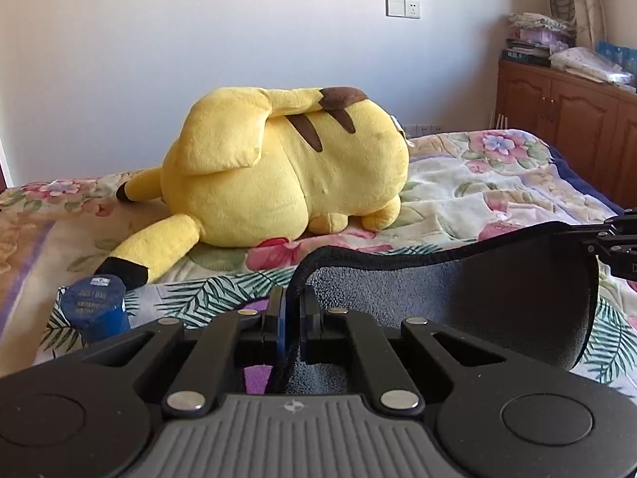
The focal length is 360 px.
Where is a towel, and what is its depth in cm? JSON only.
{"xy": [461, 302], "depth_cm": 19.1}
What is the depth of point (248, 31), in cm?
129.5
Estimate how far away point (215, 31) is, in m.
1.27
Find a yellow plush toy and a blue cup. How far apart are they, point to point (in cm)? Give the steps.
Yellow plush toy: at (286, 170), depth ≈ 49.4 cm
Blue cup: at (95, 313), depth ≈ 27.1 cm
Difference in the image plane ≈ 21.7 cm
Depth difference = 49.4 - 27.1 = 22.3 cm
Distance = √(difference in the image plane² + depth difference²) = √(21.7² + 22.3²) = 31.1 cm
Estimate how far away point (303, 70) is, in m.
1.40
